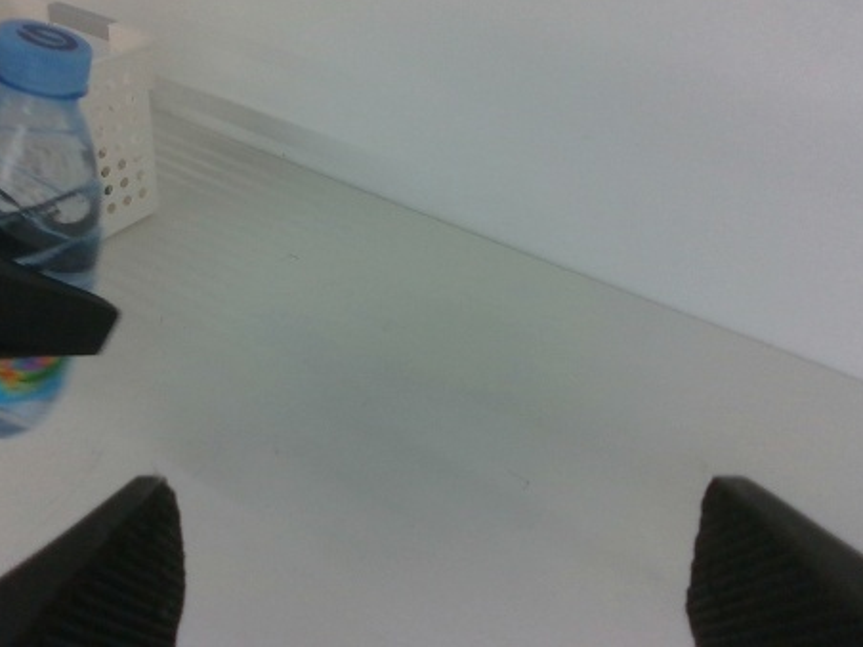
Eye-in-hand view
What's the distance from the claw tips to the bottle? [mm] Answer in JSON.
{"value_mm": 224}
